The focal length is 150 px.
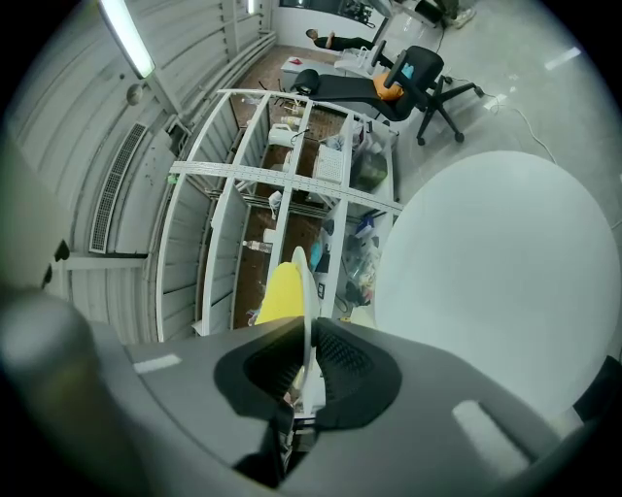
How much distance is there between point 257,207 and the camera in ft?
5.060

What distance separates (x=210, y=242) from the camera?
56.32 inches

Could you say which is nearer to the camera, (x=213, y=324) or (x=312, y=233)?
(x=213, y=324)

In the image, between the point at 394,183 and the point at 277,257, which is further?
the point at 394,183

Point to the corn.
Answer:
(276, 290)

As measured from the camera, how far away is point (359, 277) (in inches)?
48.98

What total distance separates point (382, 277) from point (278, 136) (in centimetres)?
135.2

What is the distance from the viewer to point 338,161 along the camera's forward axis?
42.31 inches

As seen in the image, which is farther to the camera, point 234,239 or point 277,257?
point 234,239

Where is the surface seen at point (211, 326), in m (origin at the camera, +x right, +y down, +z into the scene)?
(-0.724, 0.572, 0.852)

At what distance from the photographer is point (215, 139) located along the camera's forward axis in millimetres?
1083

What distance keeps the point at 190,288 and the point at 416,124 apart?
269.9 cm

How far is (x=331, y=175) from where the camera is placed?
1047 mm

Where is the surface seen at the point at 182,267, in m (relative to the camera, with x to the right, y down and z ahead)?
(-1.157, 0.184, 1.047)

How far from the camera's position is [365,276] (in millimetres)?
1157

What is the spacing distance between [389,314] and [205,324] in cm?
109.2

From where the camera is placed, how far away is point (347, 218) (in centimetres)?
160.3

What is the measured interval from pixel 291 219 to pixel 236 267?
76.5 cm
